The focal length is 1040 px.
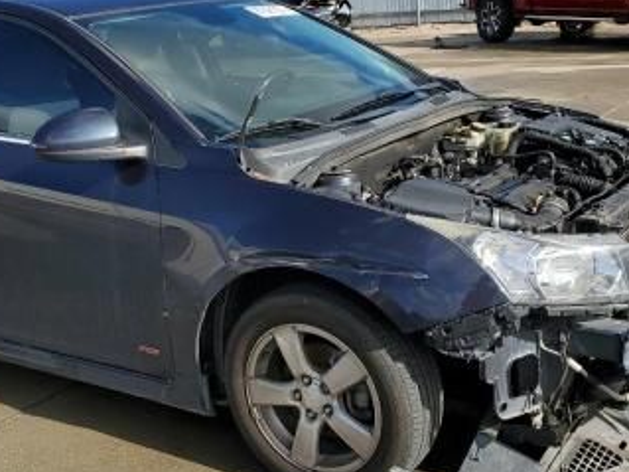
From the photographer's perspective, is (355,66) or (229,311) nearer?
(229,311)

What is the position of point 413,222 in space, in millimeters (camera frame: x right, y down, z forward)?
(291, -41, 3127)

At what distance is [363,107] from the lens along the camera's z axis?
413 centimetres

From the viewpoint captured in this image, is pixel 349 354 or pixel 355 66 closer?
pixel 349 354

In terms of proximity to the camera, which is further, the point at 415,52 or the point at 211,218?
the point at 415,52

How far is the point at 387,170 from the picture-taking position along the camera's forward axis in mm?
3629

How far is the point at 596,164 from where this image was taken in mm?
3945

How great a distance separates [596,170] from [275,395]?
1.48m

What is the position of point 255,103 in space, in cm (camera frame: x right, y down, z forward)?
(-21, -46, 359)

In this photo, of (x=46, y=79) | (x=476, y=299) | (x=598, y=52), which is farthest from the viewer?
(x=598, y=52)

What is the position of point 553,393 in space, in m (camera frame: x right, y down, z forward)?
(0.71, 0.47, 3.16)

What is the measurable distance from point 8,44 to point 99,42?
1.58 ft

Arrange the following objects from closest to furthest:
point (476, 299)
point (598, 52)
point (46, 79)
1. point (476, 299)
2. point (46, 79)
3. point (598, 52)

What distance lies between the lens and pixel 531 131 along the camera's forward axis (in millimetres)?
4198

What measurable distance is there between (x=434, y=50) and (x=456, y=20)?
675 centimetres

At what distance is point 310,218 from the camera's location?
3240 millimetres

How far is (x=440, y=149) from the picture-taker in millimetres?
3935

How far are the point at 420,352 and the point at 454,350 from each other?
6.0 inches

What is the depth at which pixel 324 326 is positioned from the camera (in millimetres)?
3247

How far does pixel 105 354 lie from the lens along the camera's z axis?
12.5 feet

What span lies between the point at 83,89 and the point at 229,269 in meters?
0.97

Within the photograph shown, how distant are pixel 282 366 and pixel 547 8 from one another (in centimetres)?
1538

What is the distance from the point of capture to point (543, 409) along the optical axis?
3187 millimetres
